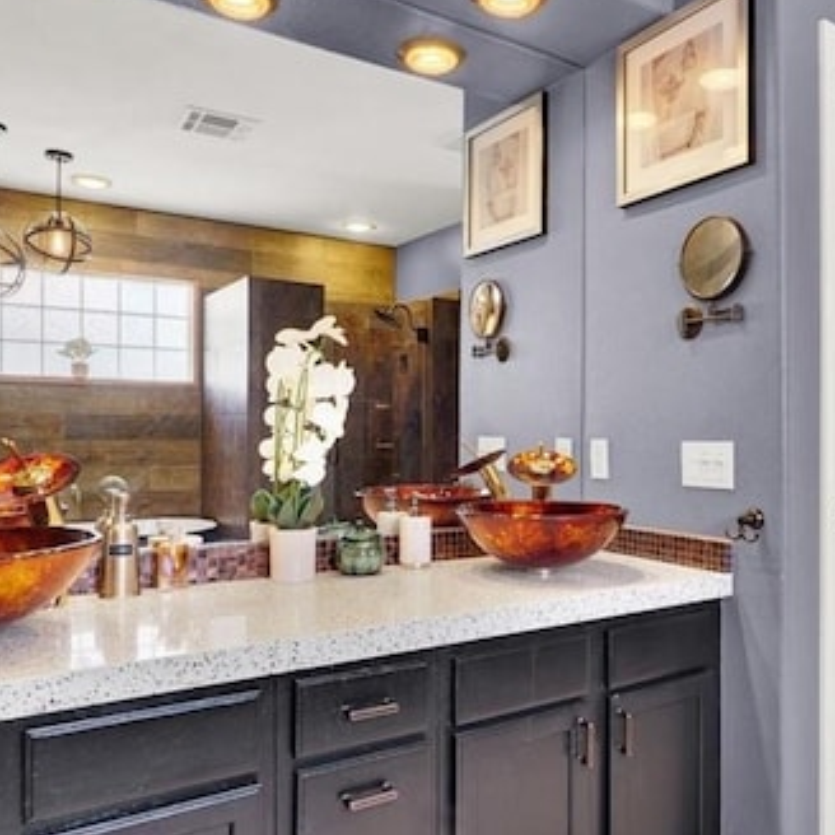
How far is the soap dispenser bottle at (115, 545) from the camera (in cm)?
172.2
